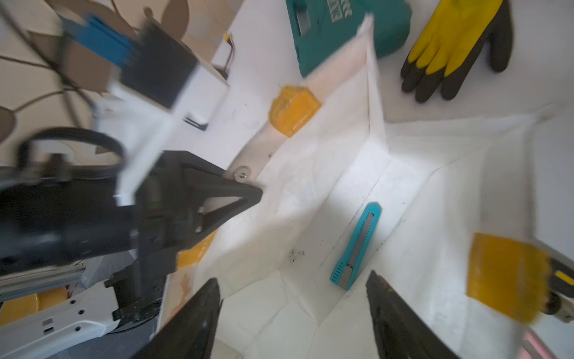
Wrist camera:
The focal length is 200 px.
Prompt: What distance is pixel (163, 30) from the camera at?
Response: Approximately 9.5 centimeters.

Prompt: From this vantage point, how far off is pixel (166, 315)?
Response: Approximately 17.2 centimeters.

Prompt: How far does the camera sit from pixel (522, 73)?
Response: Approximately 29.5 centimeters.

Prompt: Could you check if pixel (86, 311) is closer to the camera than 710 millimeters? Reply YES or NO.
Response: YES.

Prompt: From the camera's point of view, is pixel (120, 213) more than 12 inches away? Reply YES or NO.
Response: NO.

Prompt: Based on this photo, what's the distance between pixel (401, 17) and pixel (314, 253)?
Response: Approximately 38.7 centimeters.

